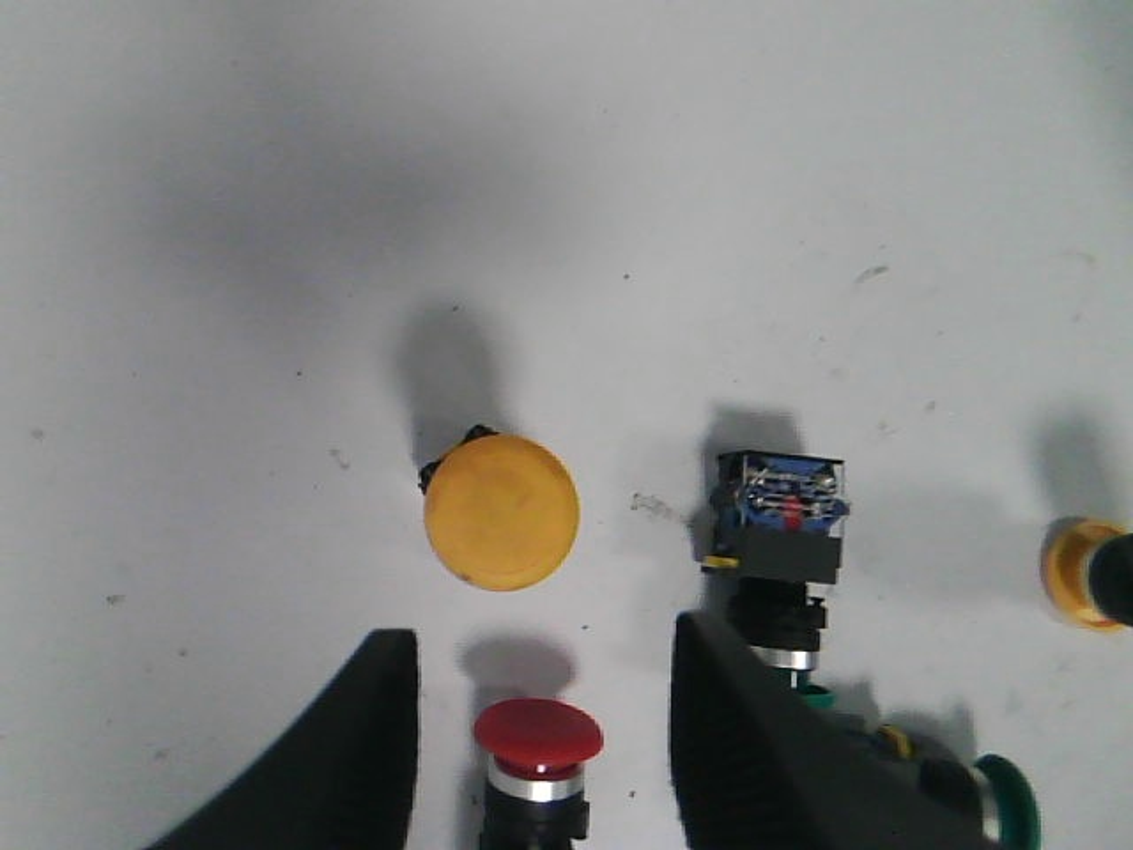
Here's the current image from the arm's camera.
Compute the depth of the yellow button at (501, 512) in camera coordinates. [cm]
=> 21.2 cm.
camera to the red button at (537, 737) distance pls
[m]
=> 0.257 m.
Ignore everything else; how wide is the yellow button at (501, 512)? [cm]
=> 4.0 cm.
